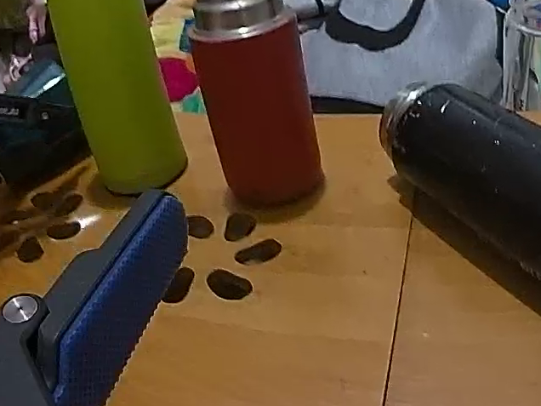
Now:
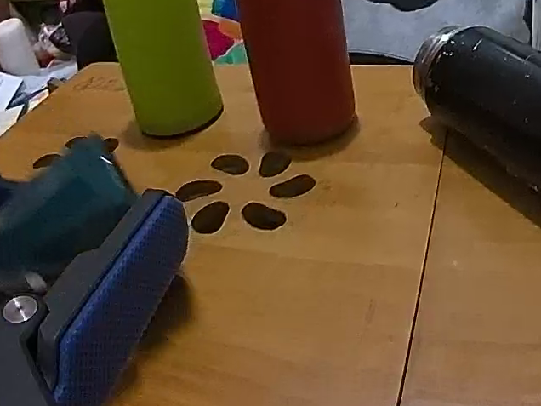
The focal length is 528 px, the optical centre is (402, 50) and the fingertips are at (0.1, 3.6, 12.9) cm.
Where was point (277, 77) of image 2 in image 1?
[239, 138]
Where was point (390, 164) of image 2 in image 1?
[358, 227]
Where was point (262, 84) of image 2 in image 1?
[223, 146]
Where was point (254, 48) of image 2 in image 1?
[214, 110]
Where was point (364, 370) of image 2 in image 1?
out of view
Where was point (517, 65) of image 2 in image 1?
[486, 129]
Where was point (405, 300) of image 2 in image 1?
[375, 376]
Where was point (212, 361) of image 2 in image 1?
out of view
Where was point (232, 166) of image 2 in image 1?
[197, 228]
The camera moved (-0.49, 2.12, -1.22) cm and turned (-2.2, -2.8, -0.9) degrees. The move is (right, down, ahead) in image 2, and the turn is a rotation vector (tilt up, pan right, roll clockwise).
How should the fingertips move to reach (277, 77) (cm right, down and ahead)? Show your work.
Same point in image 1: (239, 138)
Lens distortion: too large to triangulate
Estimated depth: about 29.5 cm
Right of the camera = (x - centre x) * depth / focal length = (277 - 402) * 29.5 / 528 = -7.0 cm
Down from the camera = (y - centre y) * depth / focal length = (77 - 50) * 29.5 / 528 = 1.5 cm
Offset = (right, down, depth) - fingertips = (-7.0, 1.5, 29.5) - (0.1, 3.6, 12.9) = (-7.1, -2.1, 16.6) cm
Would the fingertips close on that exact spot? no
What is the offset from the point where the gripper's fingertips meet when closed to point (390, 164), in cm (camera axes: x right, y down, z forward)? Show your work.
Same point in image 1: (358, 227)
Lens distortion: too large to triangulate
Estimated depth: about 29.3 cm
Right of the camera = (x - centre x) * depth / focal length = (390 - 402) * 29.3 / 528 = -0.7 cm
Down from the camera = (y - centre y) * depth / focal length = (164 - 50) * 29.3 / 528 = 6.3 cm
Offset = (right, down, depth) - fingertips = (-0.7, 6.3, 29.3) - (0.1, 3.6, 12.9) = (-0.8, 2.7, 16.4) cm
Would the fingertips close on that exact spot? no
